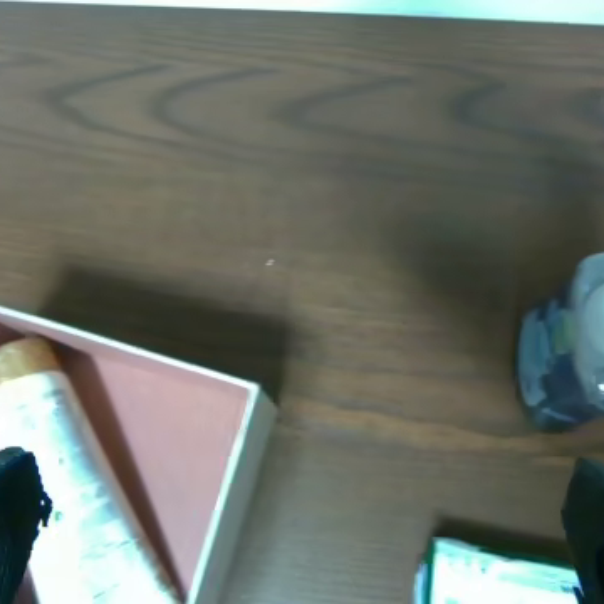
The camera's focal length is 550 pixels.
The straight-line distance between the gripper tips and the tube at (74,470) is 26.3cm.
From the fingertips, the distance to the green-white packet at (500,569) comes to 25.7cm.
Right now, the container at (190,418) is 27.7cm from the gripper tips.
